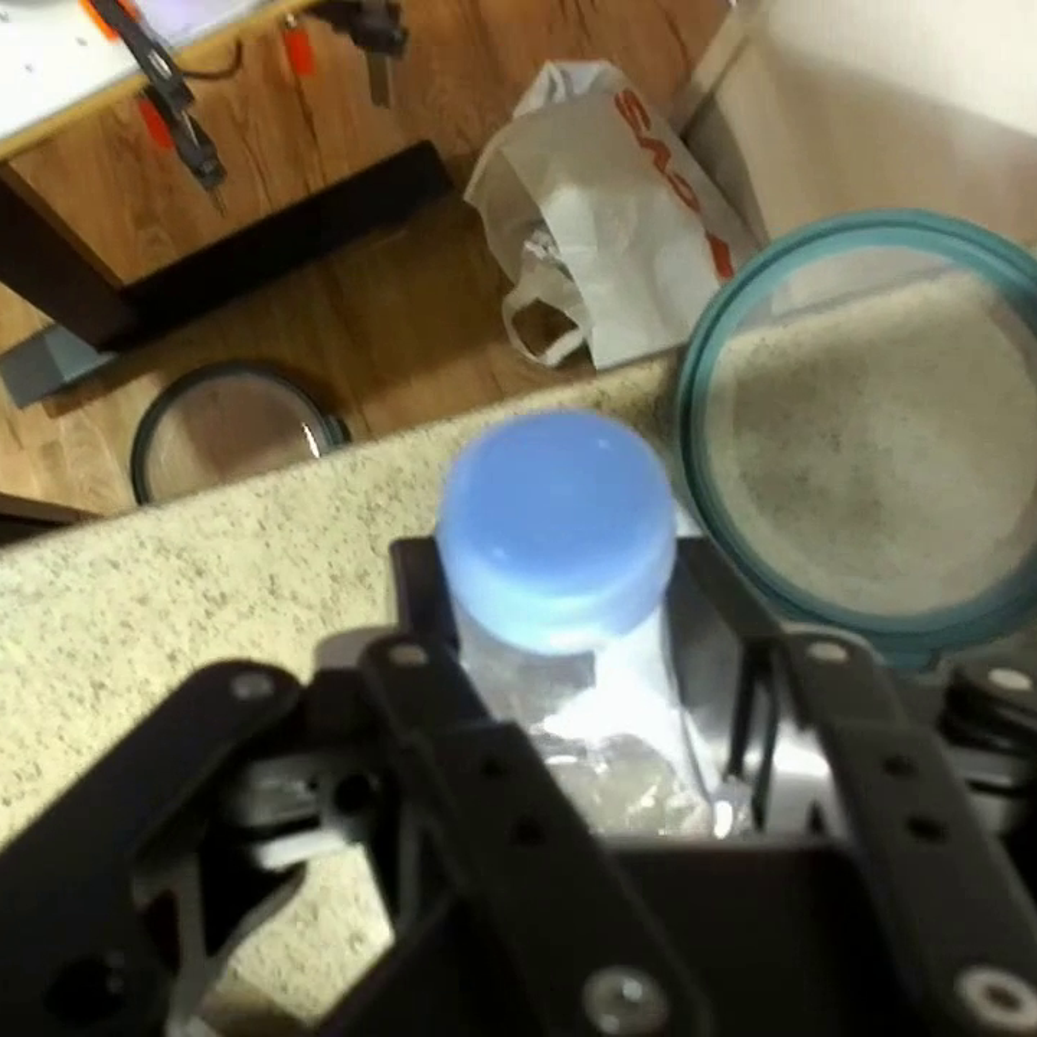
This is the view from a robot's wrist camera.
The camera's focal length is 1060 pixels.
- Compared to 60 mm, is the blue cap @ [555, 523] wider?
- no
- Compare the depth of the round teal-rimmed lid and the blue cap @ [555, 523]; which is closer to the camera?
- the blue cap
